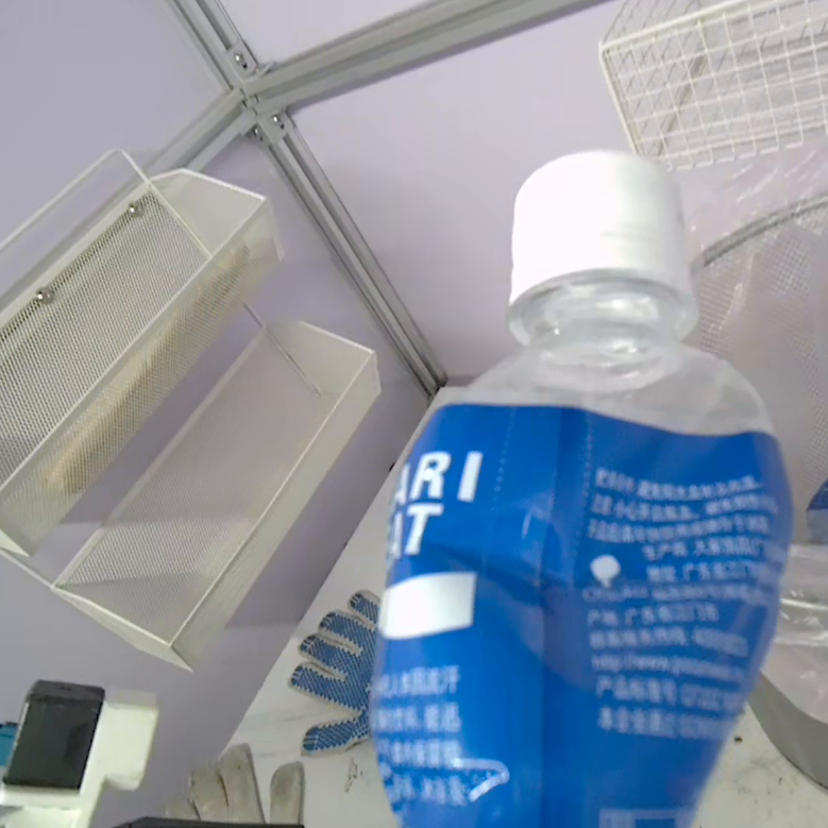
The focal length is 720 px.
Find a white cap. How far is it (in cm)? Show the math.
Location: (597, 206)
Endpoints: (513, 227), (682, 222)
Apparent size = sqrt((682 - 513)**2 + (227 - 222)**2) = 169 px
Physical size ~ 2.3 cm
Depth = focal length * physical size / apparent size = 720 * 2.3 / 169 = 9.8 cm
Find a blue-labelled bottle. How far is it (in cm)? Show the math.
Location: (590, 525)
Endpoints: (390, 557), (742, 706)
Apparent size = sqrt((742 - 390)**2 + (706 - 557)**2) = 382 px
Physical size ~ 3.9 cm
Depth = focal length * physical size / apparent size = 720 * 3.9 / 382 = 7.4 cm
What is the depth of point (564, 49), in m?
0.594
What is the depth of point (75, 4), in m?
0.637
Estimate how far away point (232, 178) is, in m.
0.769
